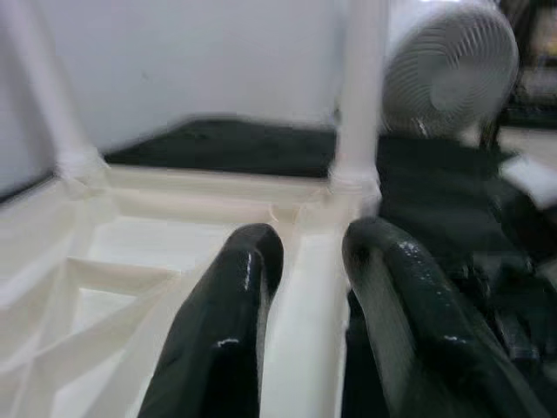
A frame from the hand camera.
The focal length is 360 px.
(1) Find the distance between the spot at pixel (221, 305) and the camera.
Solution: 6.4 cm
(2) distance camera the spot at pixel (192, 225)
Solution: 35.4 cm
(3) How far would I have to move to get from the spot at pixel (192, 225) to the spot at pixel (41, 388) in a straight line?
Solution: 18.1 cm
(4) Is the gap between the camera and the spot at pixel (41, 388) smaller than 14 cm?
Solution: no
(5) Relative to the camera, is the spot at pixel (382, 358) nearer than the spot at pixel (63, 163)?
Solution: yes
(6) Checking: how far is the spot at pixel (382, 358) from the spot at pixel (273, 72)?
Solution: 83.7 cm
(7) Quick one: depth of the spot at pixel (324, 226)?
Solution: 31.5 cm
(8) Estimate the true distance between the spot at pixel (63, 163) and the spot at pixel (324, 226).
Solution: 30.3 cm
